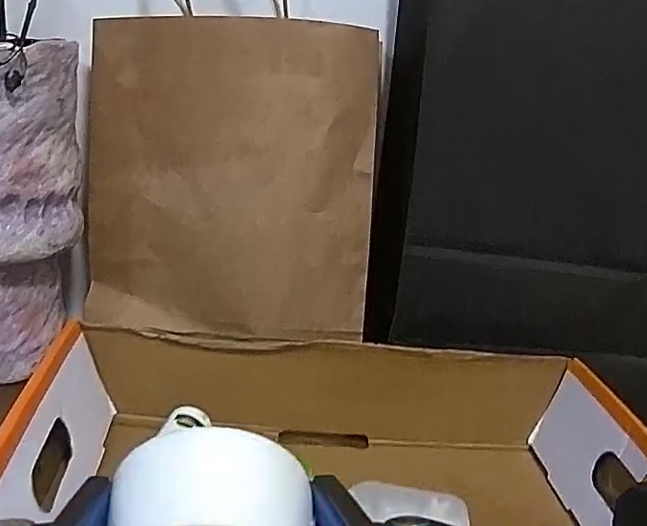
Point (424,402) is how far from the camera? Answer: around 45.5 cm
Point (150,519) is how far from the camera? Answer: around 11.9 cm
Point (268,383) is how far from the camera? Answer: around 44.1 cm
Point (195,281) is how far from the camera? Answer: around 49.8 cm
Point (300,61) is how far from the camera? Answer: around 47.7 cm
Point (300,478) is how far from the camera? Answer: around 13.6 cm
